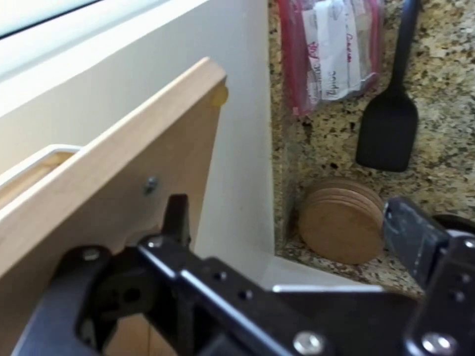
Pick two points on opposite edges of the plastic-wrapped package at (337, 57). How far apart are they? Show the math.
Actual size ≈ 15.9 cm
Edge pixels: (282, 57), (380, 57)
Apparent size = 380 - 282 = 98 px
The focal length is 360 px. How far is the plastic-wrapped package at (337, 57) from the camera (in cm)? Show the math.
Depth = focal length · actual size / apparent size = 360 · 15.9 / 98 = 58.4 cm
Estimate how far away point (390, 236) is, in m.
0.157
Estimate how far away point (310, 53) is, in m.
0.577
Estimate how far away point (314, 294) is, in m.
0.096
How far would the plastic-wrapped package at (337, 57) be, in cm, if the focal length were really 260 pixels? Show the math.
Depth = focal length · actual size / apparent size = 260 · 15.9 / 98 = 42.2 cm
